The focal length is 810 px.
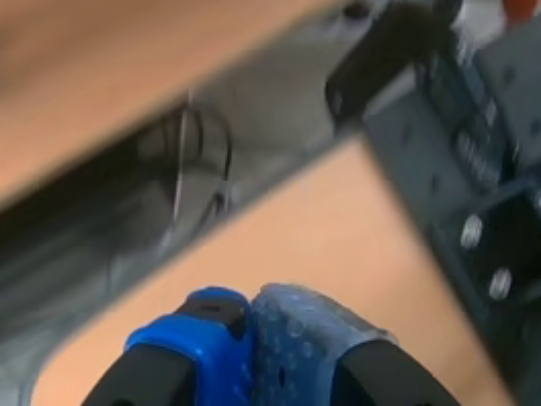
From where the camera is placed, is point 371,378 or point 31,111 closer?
point 371,378

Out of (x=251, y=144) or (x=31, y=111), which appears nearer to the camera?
(x=31, y=111)

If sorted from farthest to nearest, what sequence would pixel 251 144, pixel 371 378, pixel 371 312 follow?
1. pixel 251 144
2. pixel 371 312
3. pixel 371 378

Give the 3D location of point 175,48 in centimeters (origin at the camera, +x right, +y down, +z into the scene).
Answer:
(-5.4, -8.6, 45.9)

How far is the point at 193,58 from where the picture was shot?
45.9cm

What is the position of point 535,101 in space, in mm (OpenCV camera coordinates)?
(136, -51, 445)

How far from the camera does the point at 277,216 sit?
1.442 feet

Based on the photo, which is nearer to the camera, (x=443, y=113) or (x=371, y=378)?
(x=371, y=378)

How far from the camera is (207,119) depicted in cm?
114.8

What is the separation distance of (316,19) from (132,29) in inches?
4.18

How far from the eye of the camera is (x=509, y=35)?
1.468ft

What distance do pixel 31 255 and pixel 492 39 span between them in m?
0.374

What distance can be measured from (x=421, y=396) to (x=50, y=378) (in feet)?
1.183

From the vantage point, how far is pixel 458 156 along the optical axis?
0.441m

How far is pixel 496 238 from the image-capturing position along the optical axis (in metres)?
0.427

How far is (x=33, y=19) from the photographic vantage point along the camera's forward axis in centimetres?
45.3

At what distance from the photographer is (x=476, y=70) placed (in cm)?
42.2

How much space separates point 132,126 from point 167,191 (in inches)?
8.56

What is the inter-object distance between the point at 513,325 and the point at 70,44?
0.932 feet

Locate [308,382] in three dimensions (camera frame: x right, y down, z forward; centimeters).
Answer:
(0.5, 2.5, 11.1)

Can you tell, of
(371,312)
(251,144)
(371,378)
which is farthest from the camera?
(251,144)

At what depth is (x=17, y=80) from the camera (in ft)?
1.475

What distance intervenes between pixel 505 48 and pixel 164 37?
181mm
